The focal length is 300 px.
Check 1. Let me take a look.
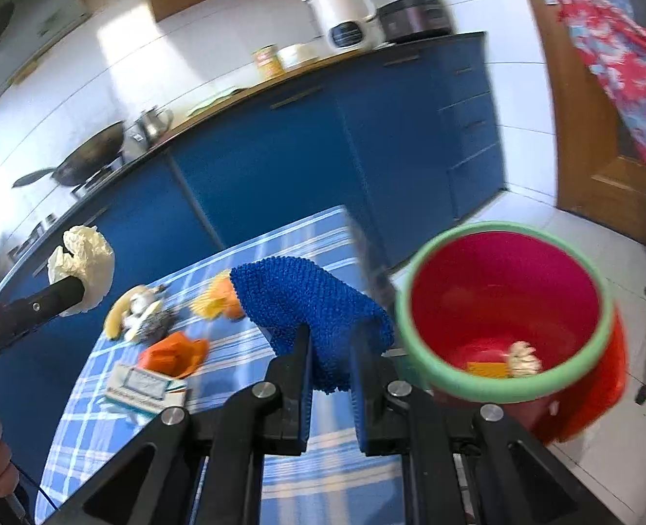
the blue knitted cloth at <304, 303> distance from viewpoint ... 12 centimetres
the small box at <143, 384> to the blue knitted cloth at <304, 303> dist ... 26 centimetres
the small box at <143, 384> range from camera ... 26 centimetres
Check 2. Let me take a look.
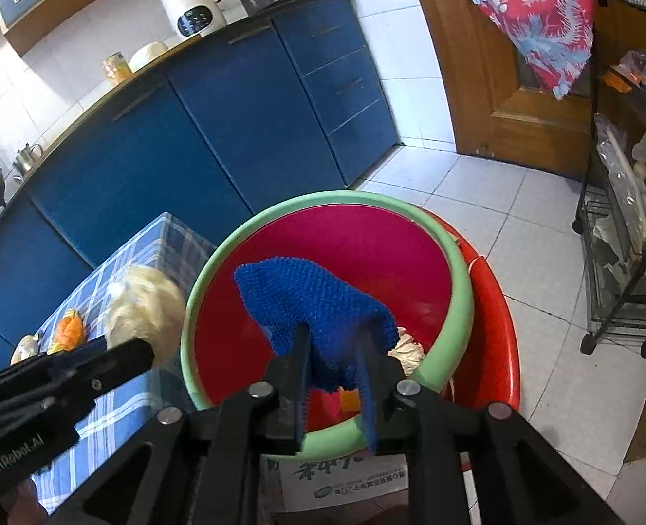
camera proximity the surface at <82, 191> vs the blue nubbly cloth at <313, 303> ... the blue nubbly cloth at <313, 303>
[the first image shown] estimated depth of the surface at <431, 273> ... 36 centimetres
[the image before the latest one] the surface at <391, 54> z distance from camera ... 76 centimetres
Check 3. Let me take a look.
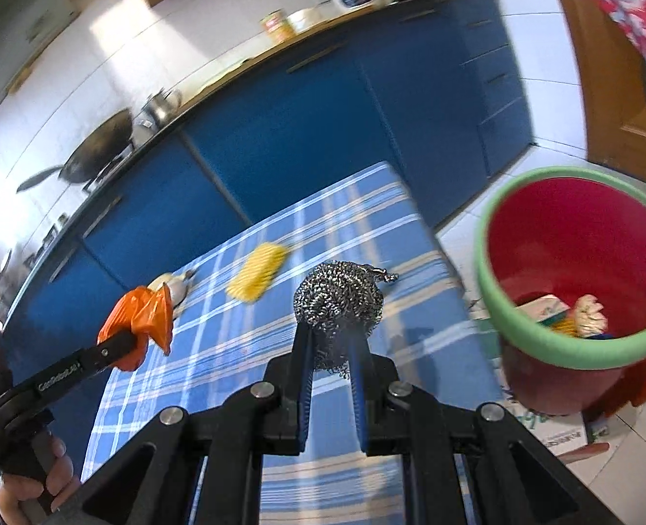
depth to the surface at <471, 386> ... 16 centimetres
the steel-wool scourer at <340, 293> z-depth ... 14 centimetres
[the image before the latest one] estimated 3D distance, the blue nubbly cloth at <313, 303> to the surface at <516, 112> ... 107 centimetres
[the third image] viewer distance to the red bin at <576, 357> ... 14 centimetres
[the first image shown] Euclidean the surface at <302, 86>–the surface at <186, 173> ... 39 centimetres
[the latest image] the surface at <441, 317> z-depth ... 21 centimetres
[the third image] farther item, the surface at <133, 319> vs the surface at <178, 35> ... the surface at <178, 35>
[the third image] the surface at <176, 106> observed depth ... 86 centimetres
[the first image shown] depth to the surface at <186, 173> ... 68 centimetres
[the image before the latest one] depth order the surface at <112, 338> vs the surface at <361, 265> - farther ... the surface at <361, 265>
